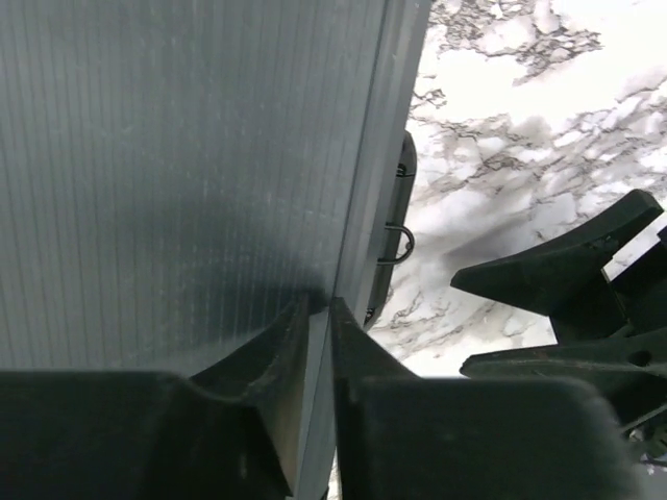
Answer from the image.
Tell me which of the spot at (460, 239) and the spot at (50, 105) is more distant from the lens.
The more distant is the spot at (460, 239).

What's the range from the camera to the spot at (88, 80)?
The depth is 111 mm.

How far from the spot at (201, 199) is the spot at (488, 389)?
Just about 116 mm.

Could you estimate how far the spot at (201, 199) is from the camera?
It's 131 mm away.

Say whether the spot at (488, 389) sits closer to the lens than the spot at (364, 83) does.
Yep.

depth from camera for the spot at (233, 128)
The camera is 124 mm from the spot at (233, 128).

